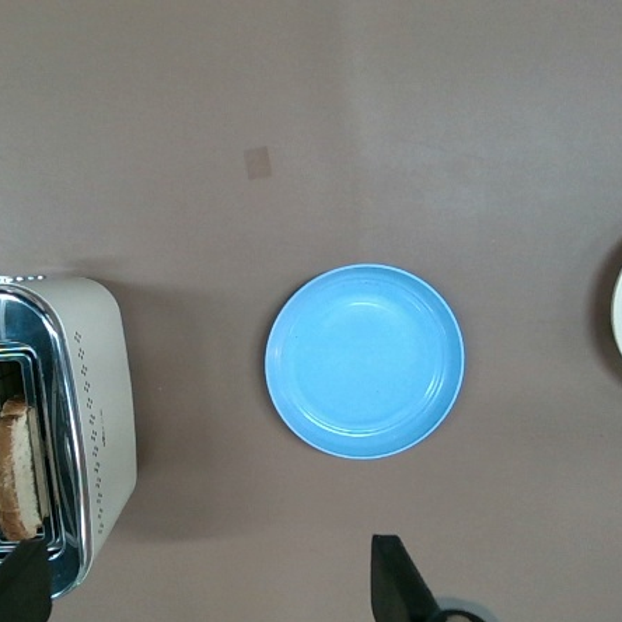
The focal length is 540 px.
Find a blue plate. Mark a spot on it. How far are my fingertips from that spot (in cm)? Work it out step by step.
Where the fingertips would meet: pixel (214, 547), depth ≈ 16.4 cm
Blue plate: pixel (366, 349), depth ≈ 55.8 cm
Ahead = object depth - fingertip depth = 55.8 - 16.4 = 39.4 cm
Right of the fingertips ≈ 13.1 cm
Down from the fingertips ≈ -5.5 cm
Straight-line distance = sqrt(ahead^2 + right^2 + down^2) = sqrt(39.4^2 + 13.1^2 + (-5.5)^2) = 41.9 cm
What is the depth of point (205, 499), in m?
0.592
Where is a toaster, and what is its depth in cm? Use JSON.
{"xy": [39, 339], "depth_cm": 38.4}
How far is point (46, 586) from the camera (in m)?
0.150
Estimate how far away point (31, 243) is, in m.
0.554
